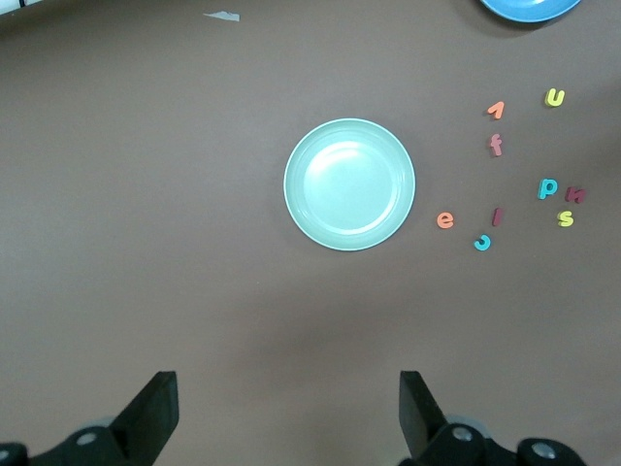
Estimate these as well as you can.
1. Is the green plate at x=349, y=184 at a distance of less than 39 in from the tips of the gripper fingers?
Yes.
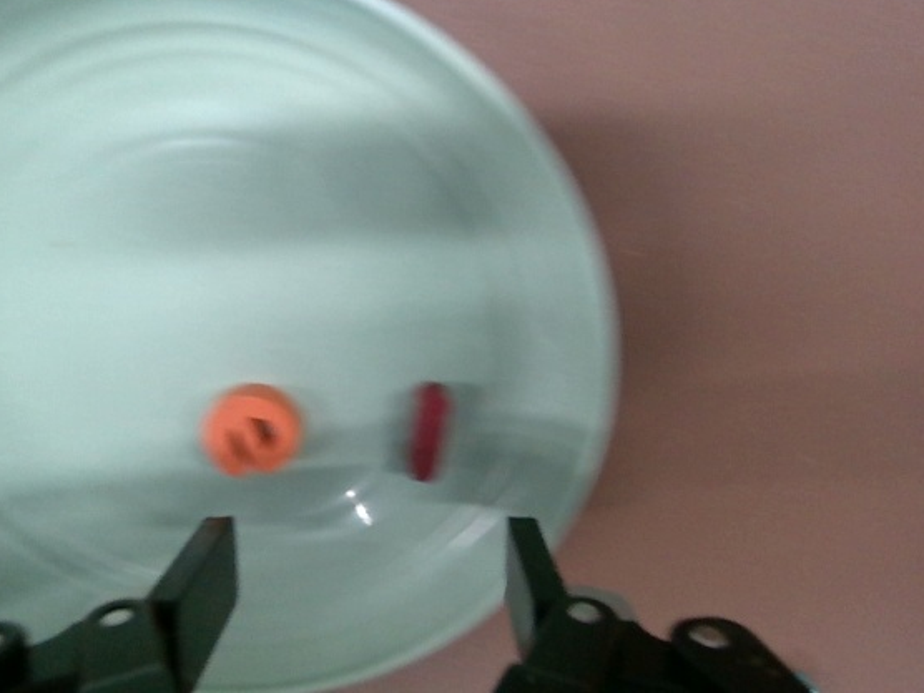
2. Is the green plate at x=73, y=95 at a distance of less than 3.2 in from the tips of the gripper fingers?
No.
